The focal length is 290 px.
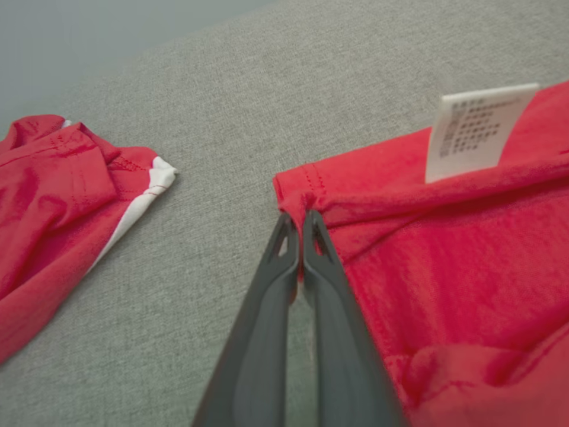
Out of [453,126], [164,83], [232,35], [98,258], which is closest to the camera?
[453,126]

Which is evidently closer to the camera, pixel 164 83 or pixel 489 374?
pixel 489 374

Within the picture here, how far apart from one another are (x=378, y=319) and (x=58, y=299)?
13.7 centimetres

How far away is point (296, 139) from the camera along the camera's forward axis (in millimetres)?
156

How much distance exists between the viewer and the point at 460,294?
0.101m

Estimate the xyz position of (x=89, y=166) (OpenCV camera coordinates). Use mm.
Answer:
(-106, -25, 157)

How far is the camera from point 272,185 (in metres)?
0.143

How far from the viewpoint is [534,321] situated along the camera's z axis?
9.3 centimetres

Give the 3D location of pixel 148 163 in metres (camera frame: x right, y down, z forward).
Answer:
(-0.077, -0.029, 0.164)

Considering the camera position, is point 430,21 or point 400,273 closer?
point 400,273

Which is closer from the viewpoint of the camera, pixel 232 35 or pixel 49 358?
pixel 49 358

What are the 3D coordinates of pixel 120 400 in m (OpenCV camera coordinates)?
(-0.063, 0.071, 0.111)

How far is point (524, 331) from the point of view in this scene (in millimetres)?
93

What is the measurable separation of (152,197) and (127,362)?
0.073 m

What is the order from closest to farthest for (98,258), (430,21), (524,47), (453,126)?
(453,126)
(98,258)
(524,47)
(430,21)

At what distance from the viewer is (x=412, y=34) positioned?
183mm

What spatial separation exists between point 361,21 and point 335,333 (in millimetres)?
224

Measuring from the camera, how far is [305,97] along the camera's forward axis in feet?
0.563

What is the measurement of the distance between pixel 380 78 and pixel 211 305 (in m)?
0.152

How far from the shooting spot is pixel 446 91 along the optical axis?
150 mm

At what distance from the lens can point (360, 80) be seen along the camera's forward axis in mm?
169

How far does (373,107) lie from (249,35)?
0.466ft

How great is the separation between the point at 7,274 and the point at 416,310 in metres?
0.173
